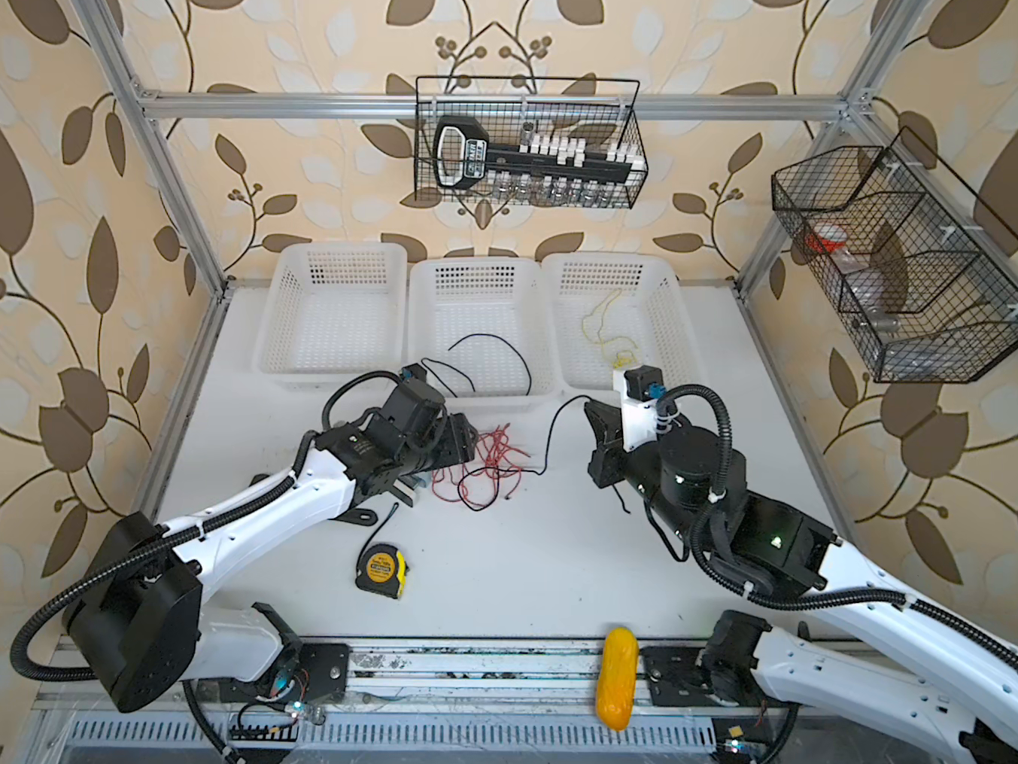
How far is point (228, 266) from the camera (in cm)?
124.1
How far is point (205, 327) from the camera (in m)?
1.217
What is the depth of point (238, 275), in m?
1.246
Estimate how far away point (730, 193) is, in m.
1.080
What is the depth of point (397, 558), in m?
0.822
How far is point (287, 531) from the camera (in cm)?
51.8
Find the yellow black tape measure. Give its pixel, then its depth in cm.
(382, 570), 81.3 cm
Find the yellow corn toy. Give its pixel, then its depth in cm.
(618, 659), 73.4 cm
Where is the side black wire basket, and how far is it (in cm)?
(891, 238), 81.2 cm
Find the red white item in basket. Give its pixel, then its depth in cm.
(827, 238), 82.1 cm
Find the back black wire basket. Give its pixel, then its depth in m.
(480, 141), 0.834 m
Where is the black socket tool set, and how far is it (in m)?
(464, 156), 0.856 m
